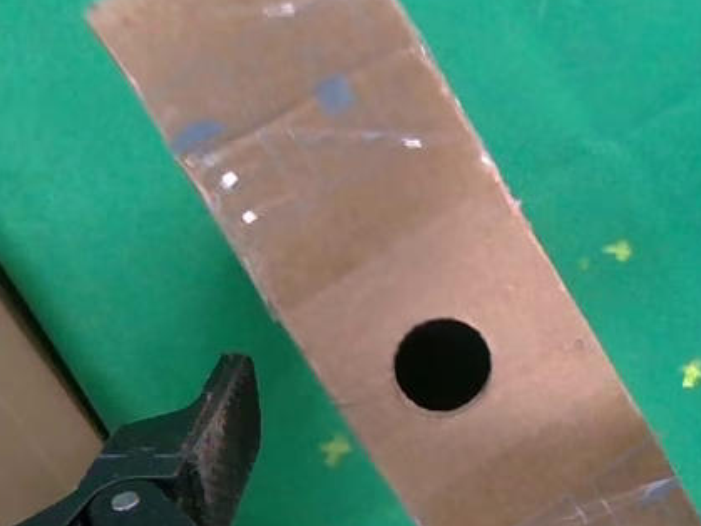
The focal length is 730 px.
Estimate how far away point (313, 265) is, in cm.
14.0
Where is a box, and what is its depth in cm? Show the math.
Pixel: (368, 210)
Opposite edges: (326, 390), (544, 253)
Size in the image = √((544 − 326)² + (390 − 253)²) = 257 px
True size ≈ 5.0 cm
Depth = focal length × true size ÷ size in the image = 730 × 5.0 ÷ 257 = 14.2 cm
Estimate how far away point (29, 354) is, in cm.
35.4
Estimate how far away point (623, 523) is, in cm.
14.9
